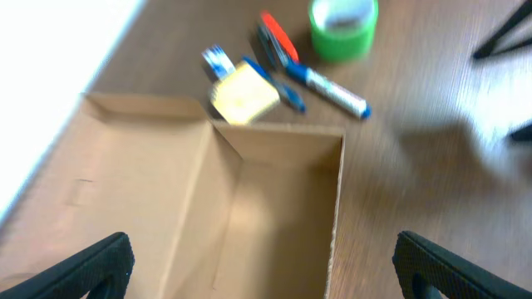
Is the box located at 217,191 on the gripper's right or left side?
left

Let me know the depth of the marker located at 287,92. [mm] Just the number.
383

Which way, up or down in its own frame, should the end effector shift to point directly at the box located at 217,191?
down

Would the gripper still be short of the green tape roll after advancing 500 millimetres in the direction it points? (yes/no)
no

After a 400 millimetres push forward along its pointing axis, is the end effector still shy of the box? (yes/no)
no

